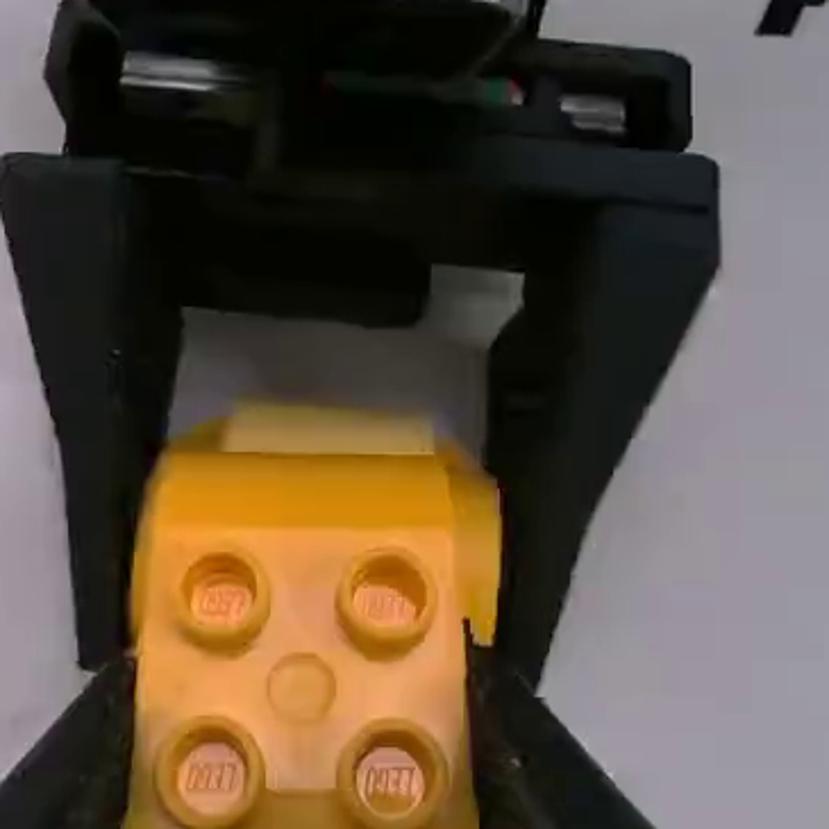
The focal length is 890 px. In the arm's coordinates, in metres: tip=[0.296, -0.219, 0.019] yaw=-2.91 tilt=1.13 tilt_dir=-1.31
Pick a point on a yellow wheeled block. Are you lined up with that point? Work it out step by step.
Yellow wheeled block: at (316, 557)
Spot straight below the gripper: (303, 700)
Gap right in the image: about 0.002 m
Gap up in the image: about 0.011 m
Image right, in the arm's axes = (cos(yaw), sin(yaw)) = (cos(-2.91), sin(-2.91)) = (-0.973, -0.230)
Image up, in the arm's axes = (-sin(yaw), cos(yaw)) = (0.230, -0.973)
Move = gap right * image right + gap up * image up = 0.002 * (-0.973, -0.230) + 0.011 * (0.230, -0.973) = (0.001, -0.011) m
Goal = tip + move = (0.296, -0.219) + (0.001, -0.011) = (0.297, -0.230) m
Distance to move = sqrt(0.001^2 + (-0.011)^2) = 0.011 m
Lined up (within 0.02 m)? 0.011 < 0.02, so yes
